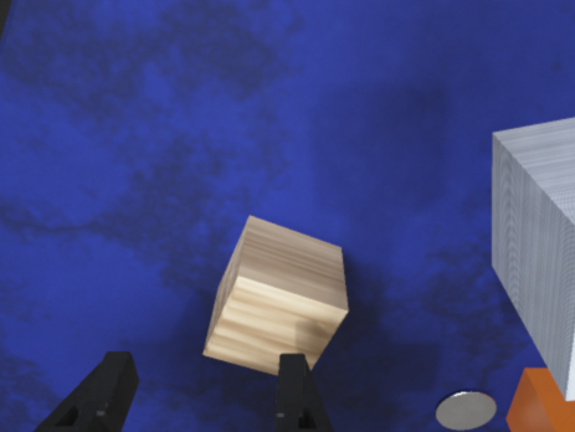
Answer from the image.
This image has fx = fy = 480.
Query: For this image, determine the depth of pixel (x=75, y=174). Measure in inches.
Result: The depth of pixel (x=75, y=174) is 5.7 in.
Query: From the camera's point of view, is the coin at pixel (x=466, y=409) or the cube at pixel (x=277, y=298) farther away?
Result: Between the coin at pixel (x=466, y=409) and the cube at pixel (x=277, y=298), the one that lies farther from the camera is the coin.
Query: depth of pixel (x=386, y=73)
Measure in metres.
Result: From where the picture was taken, pixel (x=386, y=73) is about 0.126 m away.
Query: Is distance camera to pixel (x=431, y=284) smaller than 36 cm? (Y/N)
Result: Y
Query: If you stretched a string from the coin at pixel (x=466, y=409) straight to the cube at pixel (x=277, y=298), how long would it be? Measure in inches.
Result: The vector from the coin at pixel (x=466, y=409) to the cube at pixel (x=277, y=298) has a length of 4.7 in.
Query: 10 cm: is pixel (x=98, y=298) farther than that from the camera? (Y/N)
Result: Y
